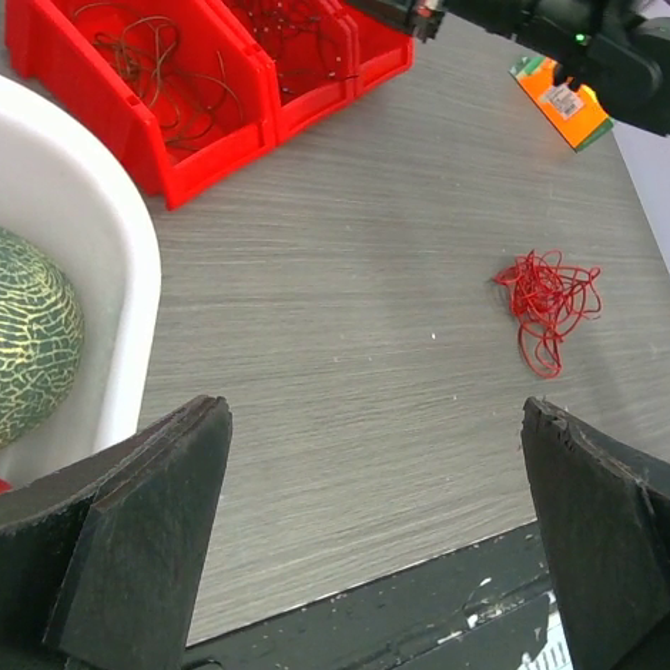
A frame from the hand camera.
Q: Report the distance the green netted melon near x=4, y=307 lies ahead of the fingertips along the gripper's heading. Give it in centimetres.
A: 8.4
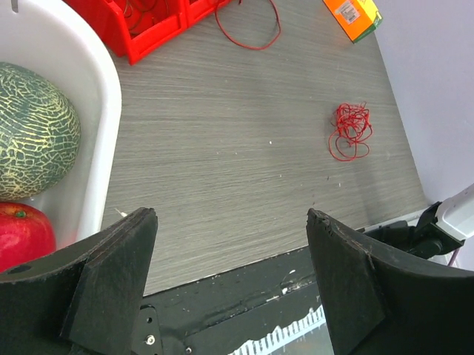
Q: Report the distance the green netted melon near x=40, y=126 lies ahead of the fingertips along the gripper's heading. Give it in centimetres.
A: 9.5
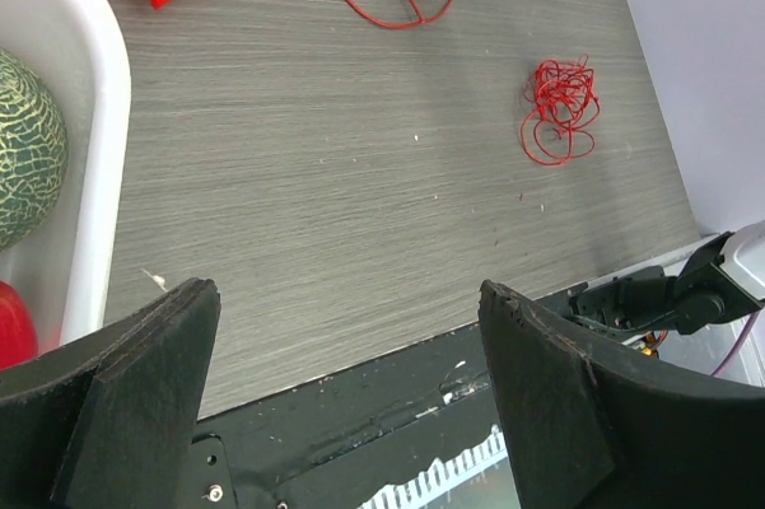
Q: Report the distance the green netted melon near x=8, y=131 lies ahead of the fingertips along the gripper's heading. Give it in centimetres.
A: 9.4
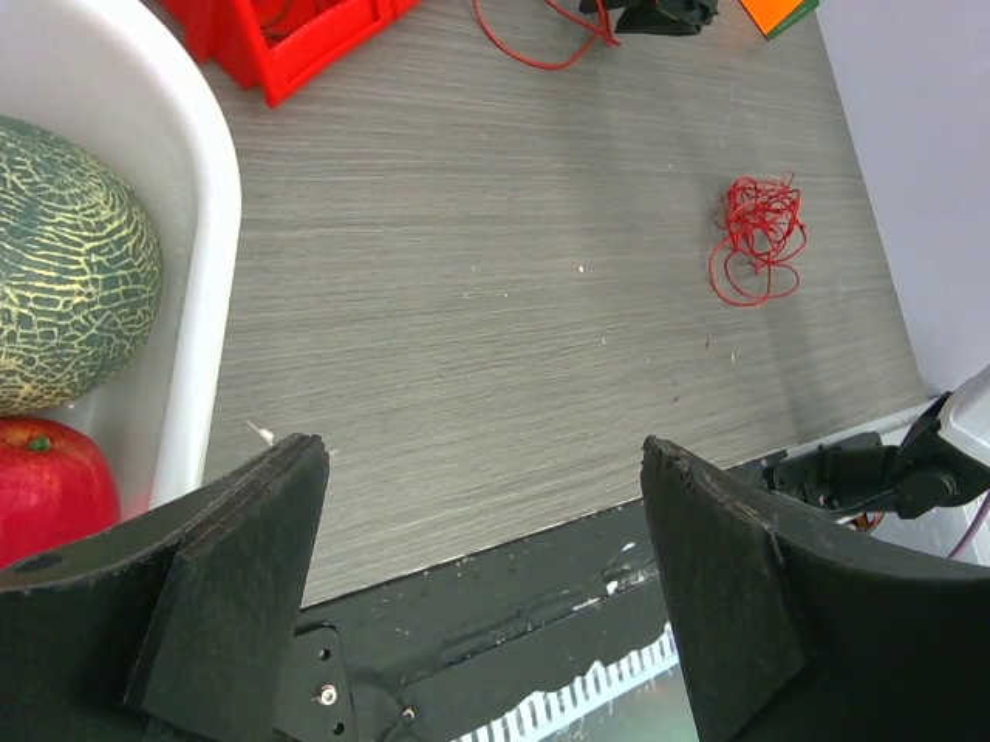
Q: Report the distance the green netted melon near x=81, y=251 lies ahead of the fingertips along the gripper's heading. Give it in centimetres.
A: 9.4
